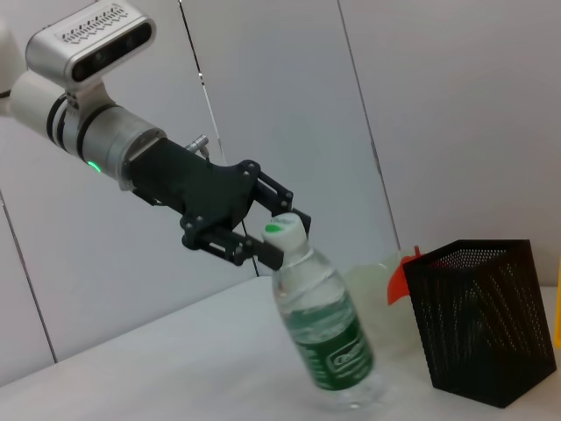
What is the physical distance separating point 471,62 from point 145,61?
24.41 inches

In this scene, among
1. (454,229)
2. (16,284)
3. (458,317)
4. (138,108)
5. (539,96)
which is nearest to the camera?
(458,317)

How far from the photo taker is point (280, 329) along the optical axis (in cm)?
72.1

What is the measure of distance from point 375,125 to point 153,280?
0.50 metres

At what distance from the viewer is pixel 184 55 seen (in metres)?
1.04

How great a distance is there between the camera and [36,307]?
0.87 m

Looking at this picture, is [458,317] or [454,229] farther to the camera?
[454,229]

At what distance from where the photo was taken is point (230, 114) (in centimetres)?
101.0

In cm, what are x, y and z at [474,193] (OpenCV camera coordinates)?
(22.9, -2.2, 65.0)

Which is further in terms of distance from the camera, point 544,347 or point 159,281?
point 159,281

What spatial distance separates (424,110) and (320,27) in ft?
0.69

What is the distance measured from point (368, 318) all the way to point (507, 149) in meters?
0.25

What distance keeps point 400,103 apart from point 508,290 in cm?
35.8

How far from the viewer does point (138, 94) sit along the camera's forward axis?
981 mm

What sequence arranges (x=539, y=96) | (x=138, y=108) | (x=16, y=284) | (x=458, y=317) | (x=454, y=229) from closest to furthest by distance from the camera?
(x=458, y=317)
(x=539, y=96)
(x=454, y=229)
(x=16, y=284)
(x=138, y=108)

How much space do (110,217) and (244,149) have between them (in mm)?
273

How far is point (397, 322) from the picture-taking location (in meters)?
0.59

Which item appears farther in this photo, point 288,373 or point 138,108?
point 138,108

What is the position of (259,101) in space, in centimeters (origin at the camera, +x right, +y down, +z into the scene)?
(-4.8, -19.4, 93.0)

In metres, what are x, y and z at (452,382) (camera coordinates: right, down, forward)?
(0.134, 0.137, 0.430)

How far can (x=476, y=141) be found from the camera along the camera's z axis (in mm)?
629

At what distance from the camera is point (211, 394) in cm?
56.9

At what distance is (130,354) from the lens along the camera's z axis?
79.2 centimetres
